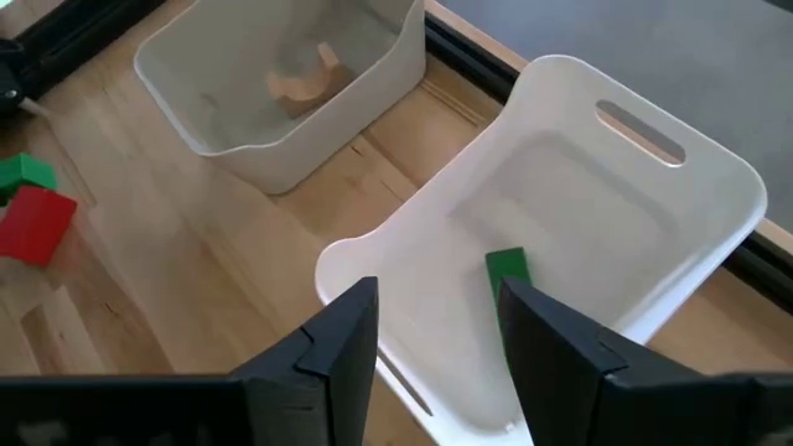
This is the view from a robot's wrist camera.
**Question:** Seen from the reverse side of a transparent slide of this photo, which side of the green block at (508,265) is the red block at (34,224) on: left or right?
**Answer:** Right.

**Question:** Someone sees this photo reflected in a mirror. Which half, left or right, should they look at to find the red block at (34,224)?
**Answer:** Right.

